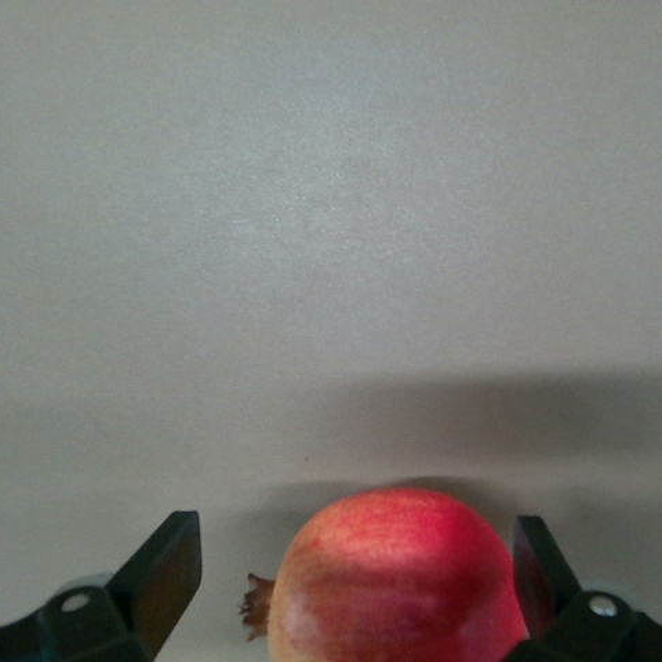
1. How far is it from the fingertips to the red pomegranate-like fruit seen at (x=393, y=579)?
Around 1.8cm
